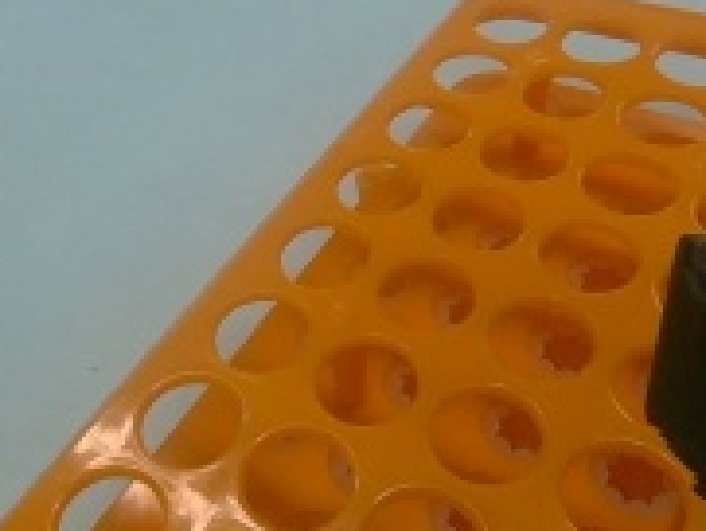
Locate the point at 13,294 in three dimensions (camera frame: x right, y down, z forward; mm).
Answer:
(-98, 8, 235)

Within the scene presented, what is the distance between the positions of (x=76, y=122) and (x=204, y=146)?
5.2 cm

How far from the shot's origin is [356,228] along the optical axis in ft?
0.574

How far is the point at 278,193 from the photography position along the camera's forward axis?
0.842 ft

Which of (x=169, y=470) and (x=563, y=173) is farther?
(x=563, y=173)

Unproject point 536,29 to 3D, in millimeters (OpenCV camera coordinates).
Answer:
(49, -65, 244)

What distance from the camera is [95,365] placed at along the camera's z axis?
21.7 centimetres

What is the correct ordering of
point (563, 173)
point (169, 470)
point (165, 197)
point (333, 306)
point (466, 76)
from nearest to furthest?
point (169, 470), point (333, 306), point (563, 173), point (466, 76), point (165, 197)

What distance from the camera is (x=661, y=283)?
0.165 metres

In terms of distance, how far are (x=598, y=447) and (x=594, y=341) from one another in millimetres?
21

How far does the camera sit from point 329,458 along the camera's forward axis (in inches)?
5.63

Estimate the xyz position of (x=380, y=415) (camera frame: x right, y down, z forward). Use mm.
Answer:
(4, 27, 153)

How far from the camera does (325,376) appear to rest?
0.153 meters

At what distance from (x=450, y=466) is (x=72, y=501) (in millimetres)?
63

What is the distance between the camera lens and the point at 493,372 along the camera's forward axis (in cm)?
14.9

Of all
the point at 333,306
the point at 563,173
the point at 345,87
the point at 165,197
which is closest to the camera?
the point at 333,306

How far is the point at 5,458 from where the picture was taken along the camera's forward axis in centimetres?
19.8

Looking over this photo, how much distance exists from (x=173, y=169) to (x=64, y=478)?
0.145 m

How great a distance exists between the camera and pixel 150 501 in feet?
0.454

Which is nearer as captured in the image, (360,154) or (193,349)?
(193,349)

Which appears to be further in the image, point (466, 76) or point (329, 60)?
point (329, 60)

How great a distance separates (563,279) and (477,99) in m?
0.053

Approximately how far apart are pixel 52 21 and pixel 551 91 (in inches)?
8.63
